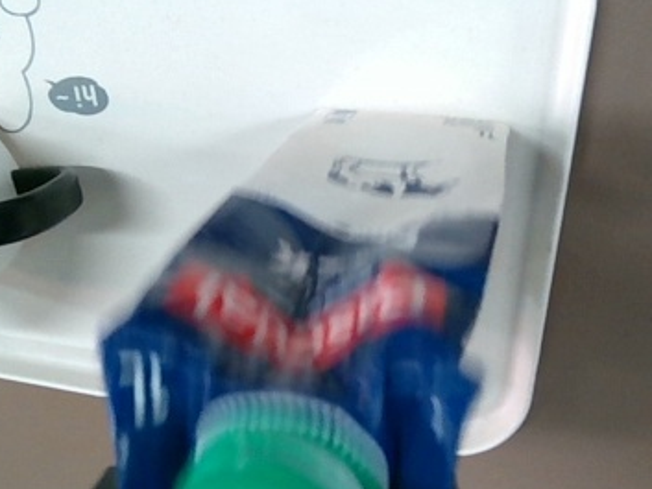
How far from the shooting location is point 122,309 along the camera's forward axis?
13.07 inches

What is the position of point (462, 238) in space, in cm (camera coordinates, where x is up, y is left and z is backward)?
(0.1, -2.6, -13.5)

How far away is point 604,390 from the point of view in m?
0.298

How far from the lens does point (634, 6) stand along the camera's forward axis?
24.9cm

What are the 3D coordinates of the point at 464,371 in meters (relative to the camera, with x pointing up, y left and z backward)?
(-0.018, -0.019, -0.099)

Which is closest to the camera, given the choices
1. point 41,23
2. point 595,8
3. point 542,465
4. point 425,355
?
point 425,355

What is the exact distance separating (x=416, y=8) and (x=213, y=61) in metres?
0.082

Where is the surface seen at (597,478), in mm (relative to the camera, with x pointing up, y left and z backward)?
(-103, -120, -312)

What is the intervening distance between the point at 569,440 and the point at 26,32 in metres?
0.288

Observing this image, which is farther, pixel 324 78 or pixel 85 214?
pixel 85 214

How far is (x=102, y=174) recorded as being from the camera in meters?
0.310

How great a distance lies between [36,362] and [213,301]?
27.7cm

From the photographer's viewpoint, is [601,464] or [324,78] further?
[601,464]

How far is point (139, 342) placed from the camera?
10.1 cm

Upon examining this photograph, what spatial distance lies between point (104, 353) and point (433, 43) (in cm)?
19.6

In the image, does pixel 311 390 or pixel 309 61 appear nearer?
pixel 311 390

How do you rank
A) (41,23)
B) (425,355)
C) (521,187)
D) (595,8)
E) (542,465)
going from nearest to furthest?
(425,355)
(595,8)
(521,187)
(41,23)
(542,465)

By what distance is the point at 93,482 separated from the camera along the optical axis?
1.233 feet

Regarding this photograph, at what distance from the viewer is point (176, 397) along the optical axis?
0.101 metres

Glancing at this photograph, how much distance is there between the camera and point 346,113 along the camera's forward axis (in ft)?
0.872

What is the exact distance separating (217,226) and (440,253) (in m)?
0.042

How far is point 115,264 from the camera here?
32.5 centimetres

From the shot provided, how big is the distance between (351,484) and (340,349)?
0.75 inches
